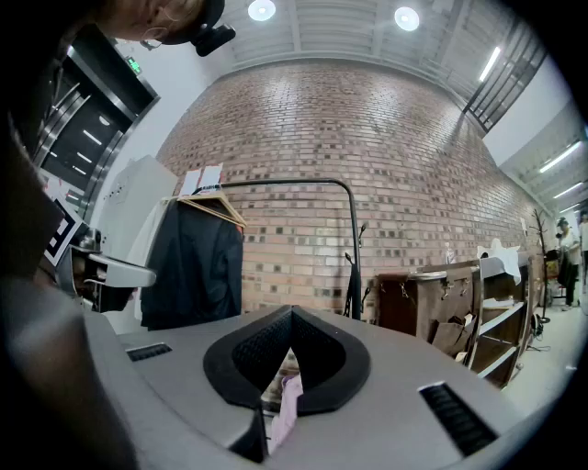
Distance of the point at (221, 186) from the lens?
81.5 cm
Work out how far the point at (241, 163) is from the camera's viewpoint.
109.2 cm
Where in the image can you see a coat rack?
(303, 181)
